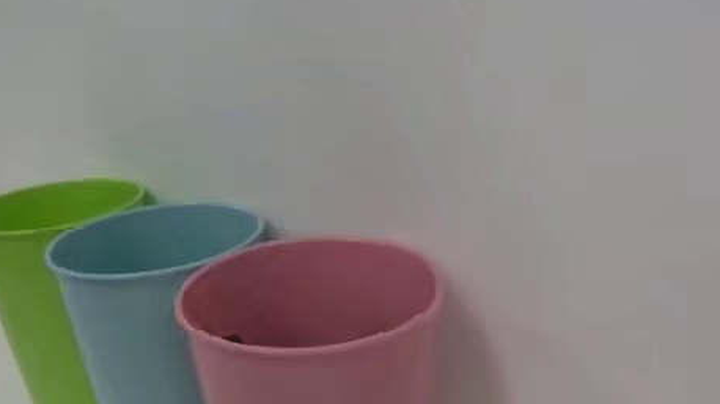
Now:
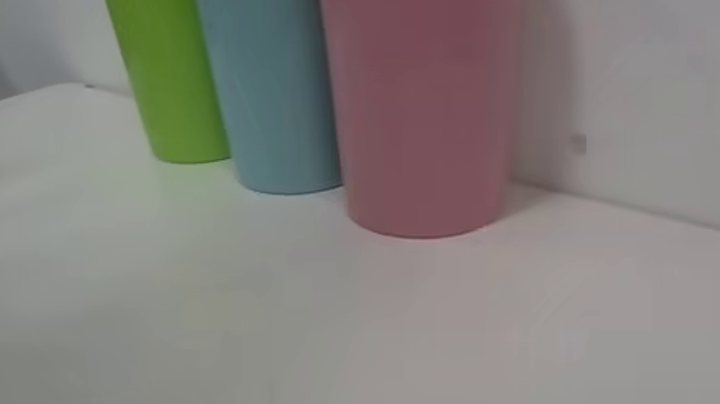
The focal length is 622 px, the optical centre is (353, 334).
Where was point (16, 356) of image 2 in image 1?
out of view
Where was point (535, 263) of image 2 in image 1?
out of view
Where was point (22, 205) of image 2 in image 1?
out of view
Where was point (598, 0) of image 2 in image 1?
[530, 356]
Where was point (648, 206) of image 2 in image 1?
out of view
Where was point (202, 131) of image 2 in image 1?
out of view
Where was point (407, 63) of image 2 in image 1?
out of view
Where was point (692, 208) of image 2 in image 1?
out of view
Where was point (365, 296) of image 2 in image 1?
out of view
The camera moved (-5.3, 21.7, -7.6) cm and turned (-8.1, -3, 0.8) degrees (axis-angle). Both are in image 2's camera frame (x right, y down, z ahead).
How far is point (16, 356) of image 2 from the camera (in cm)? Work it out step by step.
In image 1: out of view, so can't triangulate
Depth: about 43.8 cm
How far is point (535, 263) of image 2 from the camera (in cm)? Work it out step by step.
In image 1: out of view, so can't triangulate
Depth: about 48.4 cm
